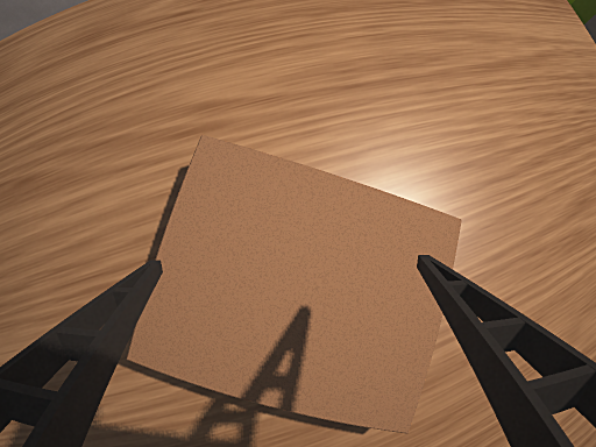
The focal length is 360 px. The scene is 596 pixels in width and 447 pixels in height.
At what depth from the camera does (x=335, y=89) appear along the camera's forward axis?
0.930 feet

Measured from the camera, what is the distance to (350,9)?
305 millimetres

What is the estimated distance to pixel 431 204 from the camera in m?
0.273

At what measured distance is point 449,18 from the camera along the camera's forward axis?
1.051ft

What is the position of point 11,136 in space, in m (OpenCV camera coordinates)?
(-0.253, -0.078, 0.244)

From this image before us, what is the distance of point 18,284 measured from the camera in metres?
0.223

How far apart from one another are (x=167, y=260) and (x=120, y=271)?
6.3cm

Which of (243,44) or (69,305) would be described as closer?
(69,305)

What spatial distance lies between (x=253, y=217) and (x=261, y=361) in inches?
3.30

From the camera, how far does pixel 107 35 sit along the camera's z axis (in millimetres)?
273

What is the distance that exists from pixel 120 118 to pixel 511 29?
0.424 meters

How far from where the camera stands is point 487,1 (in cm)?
33.7

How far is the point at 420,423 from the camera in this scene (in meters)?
0.238

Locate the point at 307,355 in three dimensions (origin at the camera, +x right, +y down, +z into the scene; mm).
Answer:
(6, 76, 199)

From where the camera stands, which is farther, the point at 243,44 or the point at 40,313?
the point at 243,44

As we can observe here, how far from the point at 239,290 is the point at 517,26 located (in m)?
0.427
